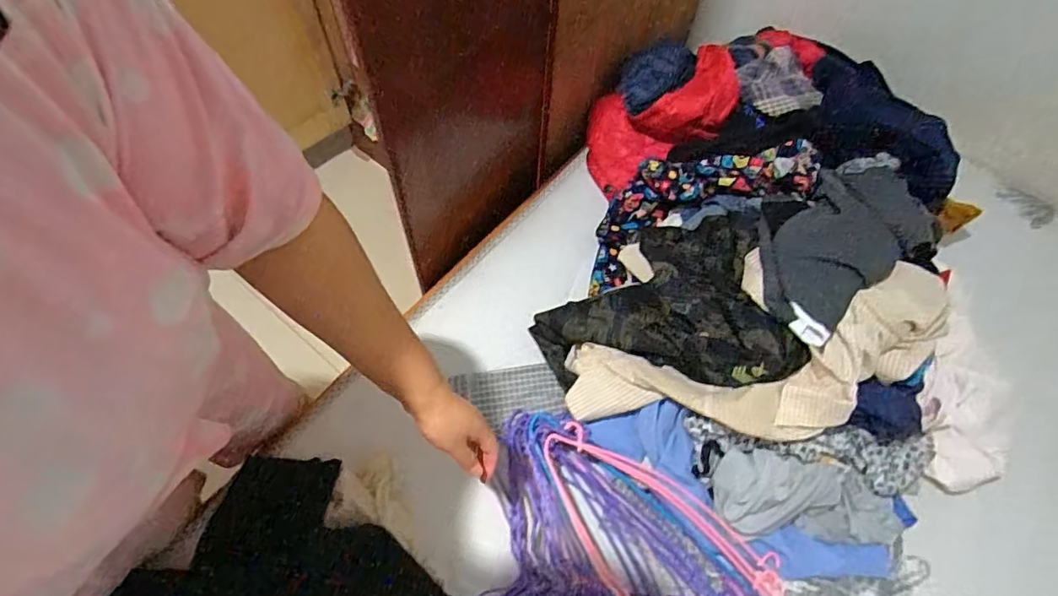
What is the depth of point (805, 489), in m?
0.67
